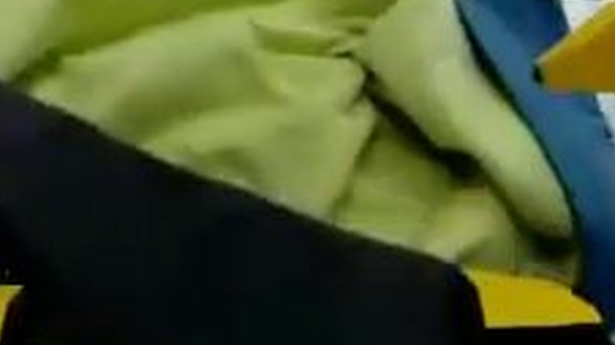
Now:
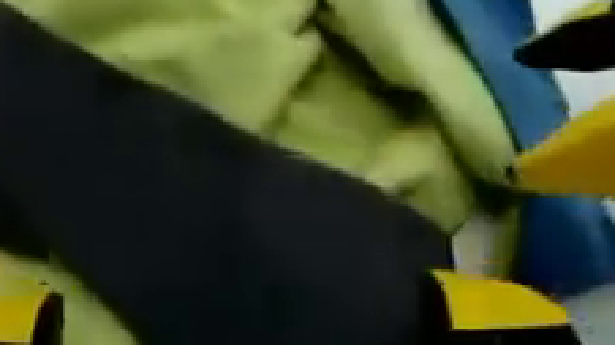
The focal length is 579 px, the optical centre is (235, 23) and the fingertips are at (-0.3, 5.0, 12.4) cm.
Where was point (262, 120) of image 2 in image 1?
[326, 204]
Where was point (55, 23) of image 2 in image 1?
[111, 123]
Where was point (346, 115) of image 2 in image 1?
[403, 183]
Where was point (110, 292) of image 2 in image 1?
out of view
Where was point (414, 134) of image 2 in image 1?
[470, 195]
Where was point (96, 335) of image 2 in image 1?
out of view
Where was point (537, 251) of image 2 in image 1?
[594, 288]
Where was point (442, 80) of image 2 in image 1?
[491, 138]
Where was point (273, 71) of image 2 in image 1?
[333, 152]
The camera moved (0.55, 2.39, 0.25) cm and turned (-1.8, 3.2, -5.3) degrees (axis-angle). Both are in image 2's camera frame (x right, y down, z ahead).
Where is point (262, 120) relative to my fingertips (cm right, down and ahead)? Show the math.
Match in image 1: (326, 204)
Lens distortion: too large to triangulate
Estimated depth ~ 18.0 cm
Right of the camera = (x - centre x) * depth / focal length = (262 - 235) * 18.0 / 579 = 0.8 cm
Down from the camera = (y - centre y) * depth / focal length = (120 - 23) * 18.0 / 579 = 3.0 cm
From the fingertips = (right, down, depth) - fingertips = (0.8, 3.0, 18.0) - (-0.3, 5.0, 12.4) = (1.1, -2.0, 5.6) cm
Between the fingers? no
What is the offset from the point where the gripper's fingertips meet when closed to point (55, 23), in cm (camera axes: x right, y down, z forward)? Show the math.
Match in image 1: (111, 123)
Lens distortion: small
Corrected for the turn = (111, 123) rotated by (1.8, -3.2, 5.3) degrees = (69, 92)
Shift in y = 92 - 23 = 69 px
Pixels from centre = 92 - 23 = 69 px
Depth = (focal length * move down - pixels from centre * move ahead) / shift = (579 * 2.39 - 69 * 0.25) / 69 = (1383.81 - 17.25) / 69 = 1366.56 / 69 = 19.8 cm
Right of the camera ~ -6.3 cm
Down from the camera ~ 0.0 cm
From the fingertips = (right, down, depth) - fingertips = (-6.3, 0.0, 19.8) - (-0.3, 5.0, 12.4) = (-6.0, -5.0, 7.4) cm
Between the fingers? no
